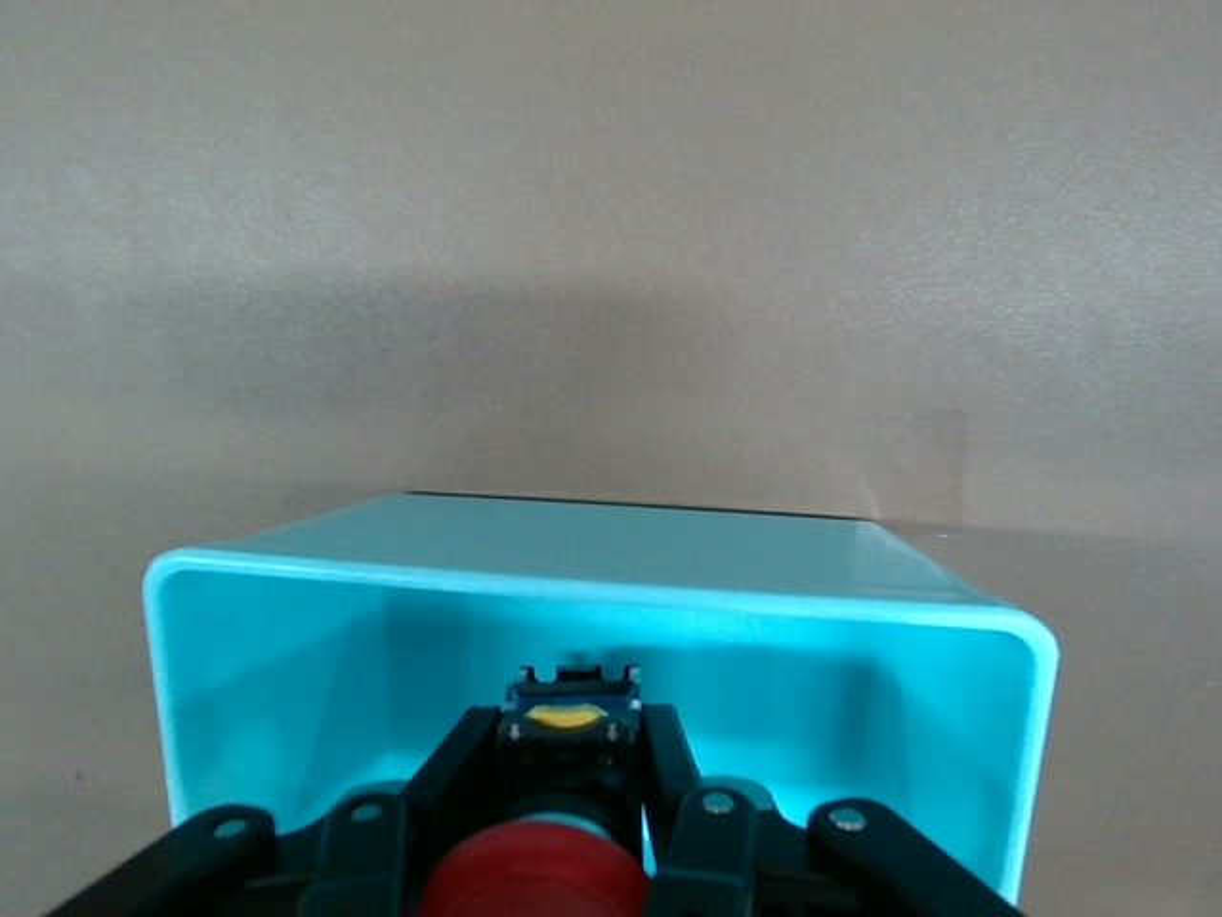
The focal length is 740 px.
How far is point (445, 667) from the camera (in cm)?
19.7
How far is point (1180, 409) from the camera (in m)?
0.163
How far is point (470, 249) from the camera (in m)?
0.174
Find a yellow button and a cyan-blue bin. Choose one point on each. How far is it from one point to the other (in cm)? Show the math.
Yellow button: at (562, 717), depth ≈ 14.5 cm
Cyan-blue bin: at (829, 667), depth ≈ 18.5 cm
Offset in the image plane ≈ 6.4 cm
Depth offset = 18.5 − 14.5 = 4.0 cm
Total distance = √(offset in the image plane² + depth offset²) = √(6.4² + 4.0²) = 7.5 cm
